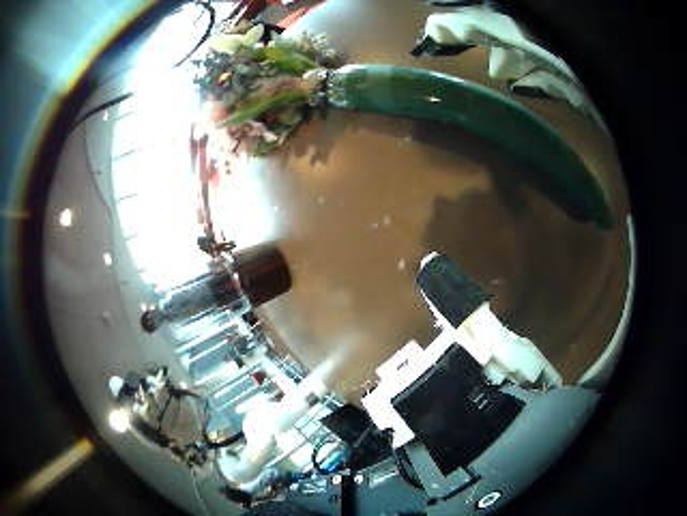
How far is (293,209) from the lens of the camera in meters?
0.240

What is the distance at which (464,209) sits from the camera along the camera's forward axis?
0.098 m

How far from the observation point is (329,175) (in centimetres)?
17.4

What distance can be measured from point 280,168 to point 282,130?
67 millimetres

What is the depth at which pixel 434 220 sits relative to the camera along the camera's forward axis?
0.117 m

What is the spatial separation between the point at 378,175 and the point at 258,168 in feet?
0.837

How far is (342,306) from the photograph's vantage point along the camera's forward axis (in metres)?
0.234

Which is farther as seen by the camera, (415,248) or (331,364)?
(331,364)

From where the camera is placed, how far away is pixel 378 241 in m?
0.160

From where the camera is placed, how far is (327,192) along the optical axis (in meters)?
0.184

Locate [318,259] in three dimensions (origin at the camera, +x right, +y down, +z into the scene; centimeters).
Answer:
(-2.7, 0.8, 23.5)

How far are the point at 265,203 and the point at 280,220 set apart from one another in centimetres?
6.0

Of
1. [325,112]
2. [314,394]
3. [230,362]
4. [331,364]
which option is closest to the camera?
[325,112]

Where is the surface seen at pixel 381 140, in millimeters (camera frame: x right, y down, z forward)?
(39, -100, 123)

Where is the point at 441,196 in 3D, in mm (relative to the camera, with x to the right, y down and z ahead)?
(80, -44, 108)

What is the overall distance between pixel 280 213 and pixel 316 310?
18.6 cm

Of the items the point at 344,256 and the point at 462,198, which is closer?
the point at 462,198

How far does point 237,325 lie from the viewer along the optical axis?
4.047 metres

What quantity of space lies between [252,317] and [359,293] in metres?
5.237

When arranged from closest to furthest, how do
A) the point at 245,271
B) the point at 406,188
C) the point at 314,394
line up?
the point at 406,188 → the point at 245,271 → the point at 314,394

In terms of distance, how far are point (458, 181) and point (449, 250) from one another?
54 millimetres

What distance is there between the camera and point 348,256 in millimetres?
194

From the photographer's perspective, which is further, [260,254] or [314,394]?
[314,394]
